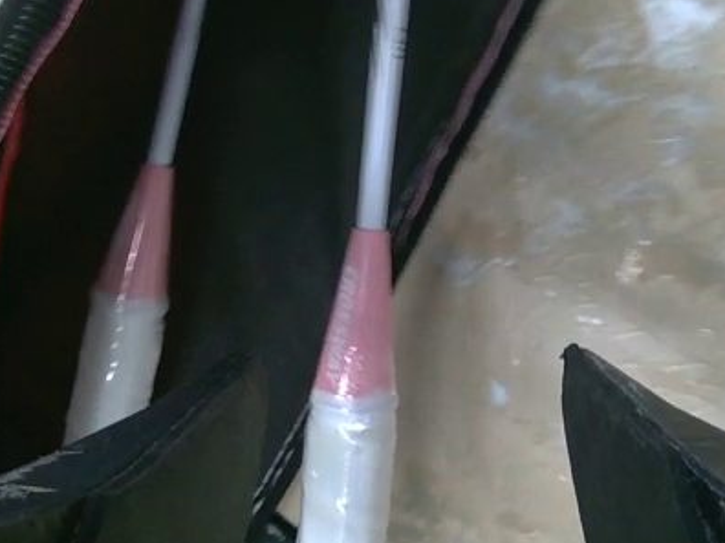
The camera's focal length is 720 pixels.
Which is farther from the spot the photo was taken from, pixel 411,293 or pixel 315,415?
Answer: Pixel 411,293.
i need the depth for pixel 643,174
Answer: Around 0.205 m.
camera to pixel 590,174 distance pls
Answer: Around 0.213 m.
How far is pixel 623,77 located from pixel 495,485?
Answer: Around 0.144 m.
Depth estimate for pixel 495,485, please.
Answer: Around 0.252 m.
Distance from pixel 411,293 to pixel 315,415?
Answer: Around 0.071 m.
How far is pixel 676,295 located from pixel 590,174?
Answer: Around 0.044 m.
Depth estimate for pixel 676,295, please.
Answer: Around 0.207 m.
